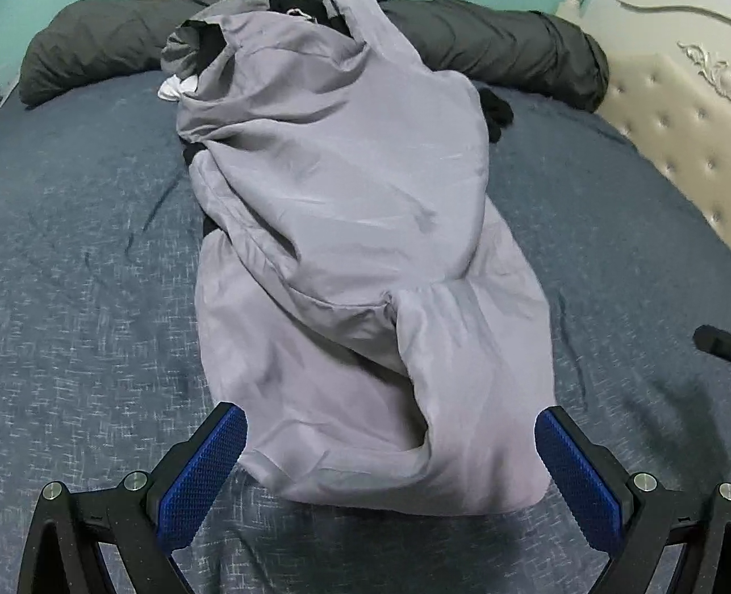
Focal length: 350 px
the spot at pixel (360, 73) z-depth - 0.467 m
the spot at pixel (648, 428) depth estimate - 0.247 m
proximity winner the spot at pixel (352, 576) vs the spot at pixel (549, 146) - the spot at pixel (352, 576)
